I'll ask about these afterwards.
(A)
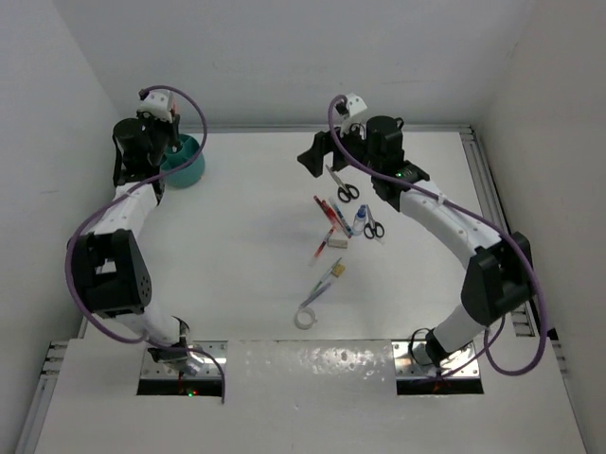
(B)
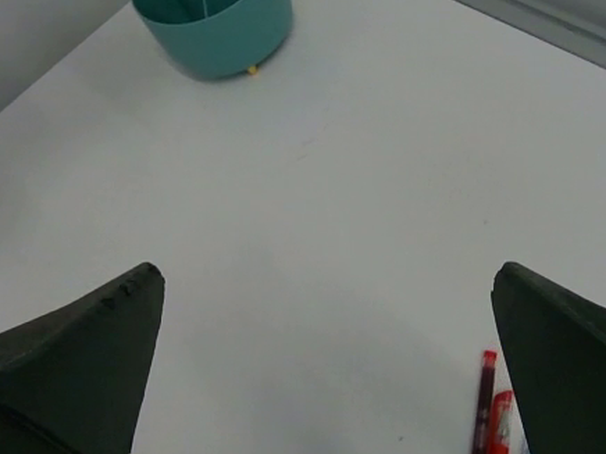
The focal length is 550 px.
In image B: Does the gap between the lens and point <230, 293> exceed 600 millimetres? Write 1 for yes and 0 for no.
0
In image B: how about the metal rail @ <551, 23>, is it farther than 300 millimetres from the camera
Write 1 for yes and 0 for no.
1
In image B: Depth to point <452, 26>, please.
527 millimetres
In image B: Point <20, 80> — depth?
733 millimetres
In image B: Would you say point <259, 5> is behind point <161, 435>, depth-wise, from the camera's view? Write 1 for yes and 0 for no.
1
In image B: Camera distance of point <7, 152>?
622 millimetres
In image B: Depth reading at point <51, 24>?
719 millimetres
